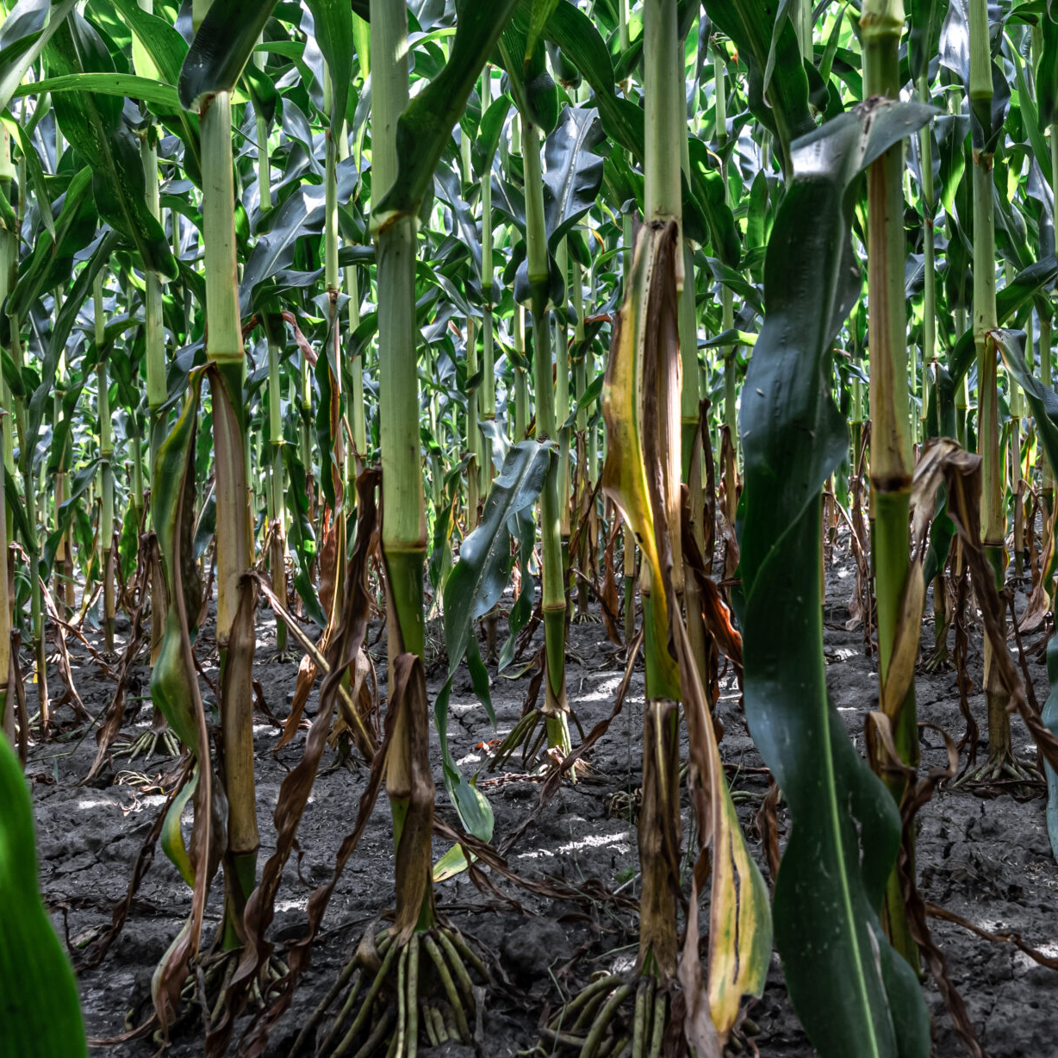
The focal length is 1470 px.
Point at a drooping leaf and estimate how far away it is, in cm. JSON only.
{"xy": [476, 601], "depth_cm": 100.6}
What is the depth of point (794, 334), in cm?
71.4
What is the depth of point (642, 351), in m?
0.813
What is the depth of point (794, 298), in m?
0.719
